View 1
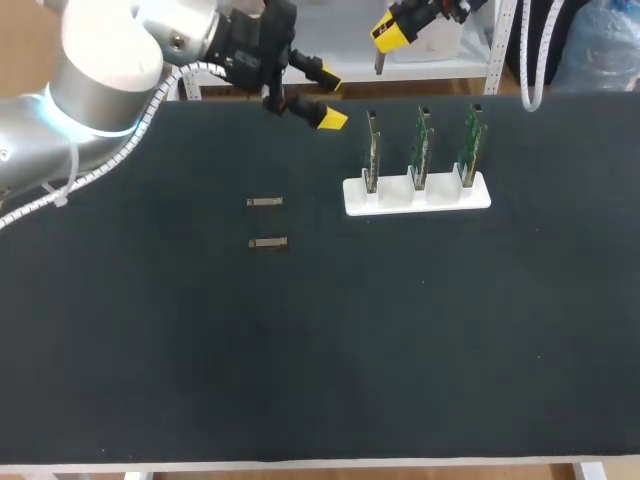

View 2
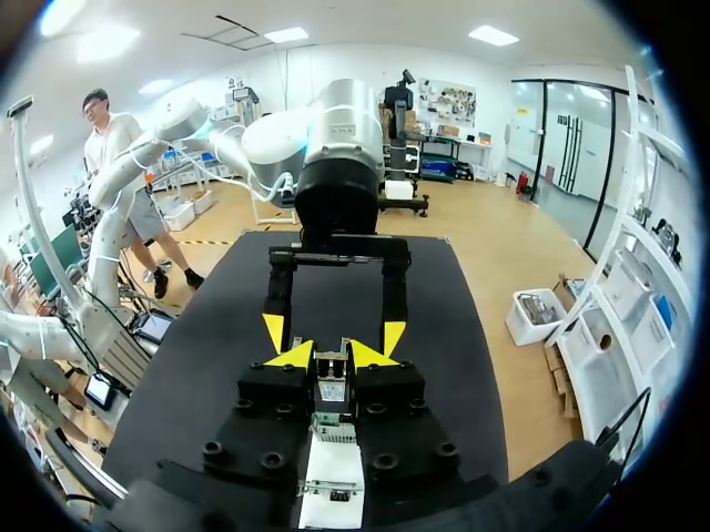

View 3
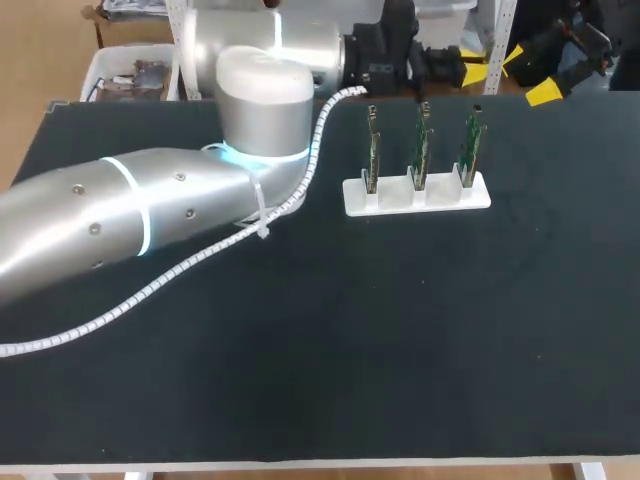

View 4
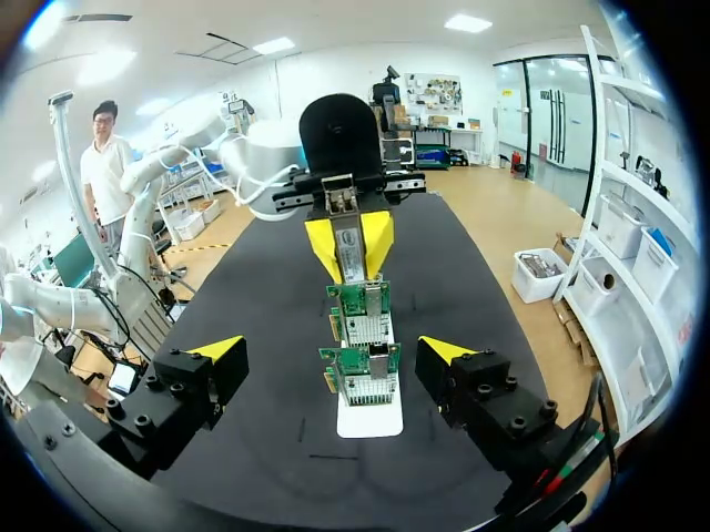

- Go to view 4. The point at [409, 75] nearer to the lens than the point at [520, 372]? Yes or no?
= No
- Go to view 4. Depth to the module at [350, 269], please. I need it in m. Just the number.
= 0.13
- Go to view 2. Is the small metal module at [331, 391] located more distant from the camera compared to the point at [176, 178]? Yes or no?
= No
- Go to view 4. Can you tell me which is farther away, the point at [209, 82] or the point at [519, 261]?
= point at [209, 82]
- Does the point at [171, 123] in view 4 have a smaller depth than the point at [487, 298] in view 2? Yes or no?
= No
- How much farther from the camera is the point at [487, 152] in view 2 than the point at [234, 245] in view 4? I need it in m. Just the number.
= 2.40
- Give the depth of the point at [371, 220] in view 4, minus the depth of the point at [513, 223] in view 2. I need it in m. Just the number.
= -2.04
